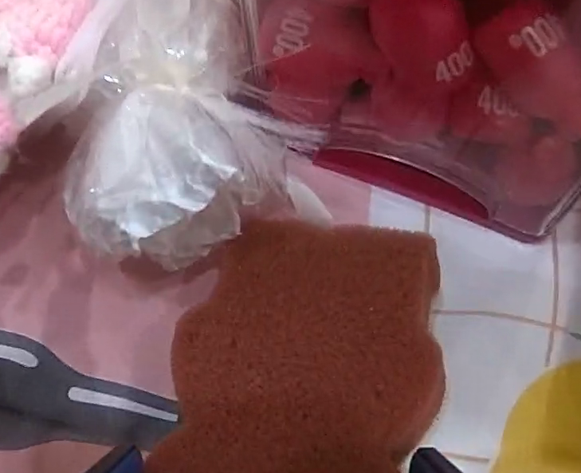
Estimate how far from the lens the spot at pixel (366, 170) is. Give it in cm. A rough figure will do. 21
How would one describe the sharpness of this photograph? Somewhat soft and slightly blurred
Check which of the spot at pixel (297, 415) and the spot at pixel (579, 405) is farther from the camera. spot at pixel (579, 405)
Measure how far the spot at pixel (100, 364) and the brown bear-shaped sponge at (304, 386) are from each other. Give it in cm. A rough figure will do. 9
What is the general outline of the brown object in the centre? Flat, with wavy, curved sides
quick q: the spot at pixel (100, 364) farther from cam than the brown bear-shaped sponge at (304, 386)? Yes
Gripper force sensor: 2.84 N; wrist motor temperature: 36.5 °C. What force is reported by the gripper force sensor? The gripper force sensor reports a force of 2.84 N.
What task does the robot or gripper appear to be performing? The gripper appears to be reaching for or handling a brown sponge.
